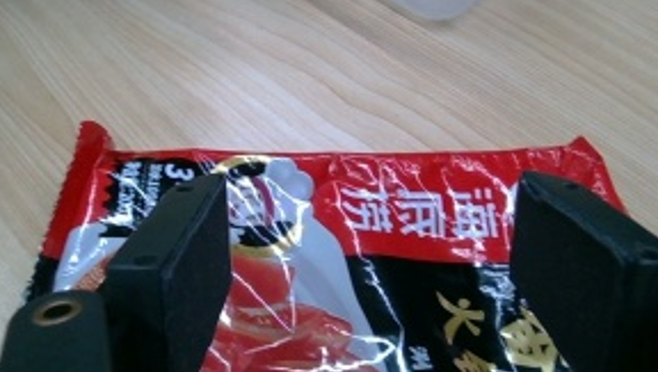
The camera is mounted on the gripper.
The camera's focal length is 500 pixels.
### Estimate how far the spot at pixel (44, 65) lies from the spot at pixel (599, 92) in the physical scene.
about 283 millimeters

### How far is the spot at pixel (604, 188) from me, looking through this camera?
about 183 millimeters

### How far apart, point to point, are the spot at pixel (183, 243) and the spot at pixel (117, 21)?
about 226 millimeters

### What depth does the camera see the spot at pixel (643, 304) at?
about 68 millimeters

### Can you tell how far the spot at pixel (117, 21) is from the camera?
about 259 millimeters

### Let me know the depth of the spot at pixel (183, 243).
about 75 millimeters

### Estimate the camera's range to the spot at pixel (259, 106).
about 235 millimeters

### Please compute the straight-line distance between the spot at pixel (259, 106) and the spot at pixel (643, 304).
about 191 millimeters

